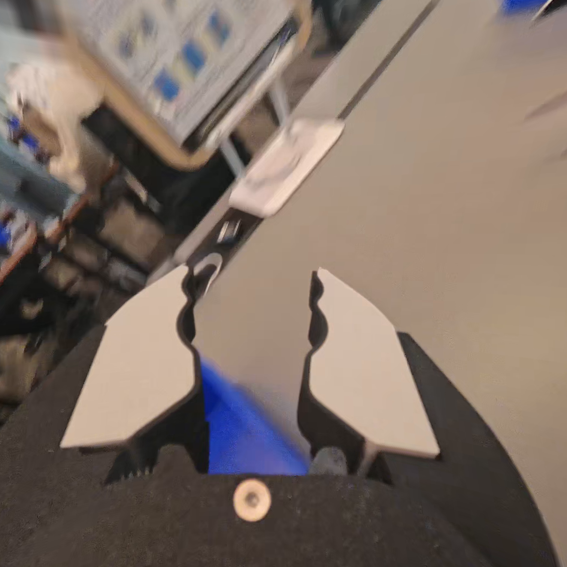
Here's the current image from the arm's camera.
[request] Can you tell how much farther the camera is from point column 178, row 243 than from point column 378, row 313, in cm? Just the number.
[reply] 201.5
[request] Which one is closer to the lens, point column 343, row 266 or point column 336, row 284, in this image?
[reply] point column 336, row 284
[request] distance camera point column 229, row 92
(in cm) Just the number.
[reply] 45.6
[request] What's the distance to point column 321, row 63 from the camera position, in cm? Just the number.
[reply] 248.2
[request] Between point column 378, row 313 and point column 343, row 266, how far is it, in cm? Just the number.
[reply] 32.1
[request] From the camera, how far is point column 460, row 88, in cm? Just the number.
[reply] 49.3
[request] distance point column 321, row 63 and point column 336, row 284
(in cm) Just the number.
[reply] 294.4
